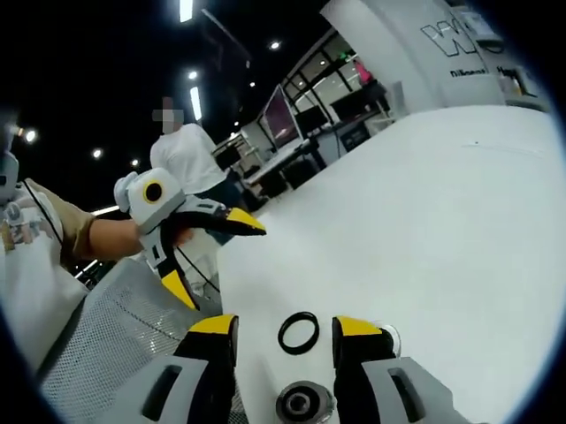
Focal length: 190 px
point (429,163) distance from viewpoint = 274 millimeters.
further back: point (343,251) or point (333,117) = Point (333,117).
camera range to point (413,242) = 175 millimeters.
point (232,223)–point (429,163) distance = 371 millimeters.
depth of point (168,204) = 199 millimeters.
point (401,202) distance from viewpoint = 242 millimeters.
